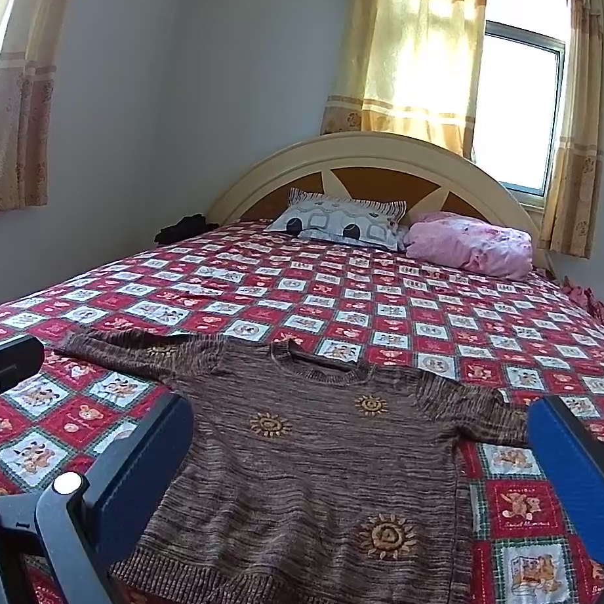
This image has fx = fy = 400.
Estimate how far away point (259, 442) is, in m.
0.457
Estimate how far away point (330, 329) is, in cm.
84.1
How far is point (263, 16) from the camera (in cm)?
189.8
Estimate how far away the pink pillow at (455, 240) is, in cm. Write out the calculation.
Actual size ~ 54.7 cm
Edges: (409, 230), (531, 259)
Apparent size = sqrt((531 - 409)**2 + (259 - 230)**2) = 125 px
Distance from the camera = focal length * actual size / apparent size = 400 * 54.7 / 125 = 175.0 cm
